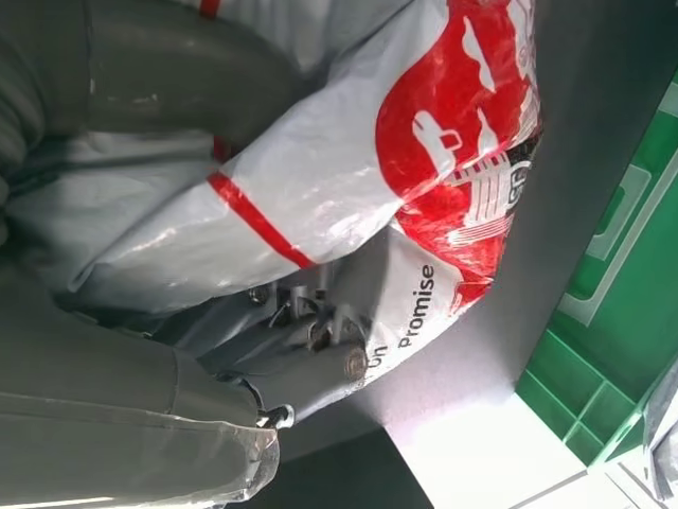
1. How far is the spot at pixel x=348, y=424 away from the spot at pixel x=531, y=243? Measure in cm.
21.2
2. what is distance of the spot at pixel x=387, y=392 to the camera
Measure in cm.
37.4
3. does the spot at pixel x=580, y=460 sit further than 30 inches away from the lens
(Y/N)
N
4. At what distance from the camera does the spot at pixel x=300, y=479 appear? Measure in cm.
34.0
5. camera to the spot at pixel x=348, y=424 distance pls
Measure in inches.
14.5
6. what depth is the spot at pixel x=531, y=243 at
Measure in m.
0.383
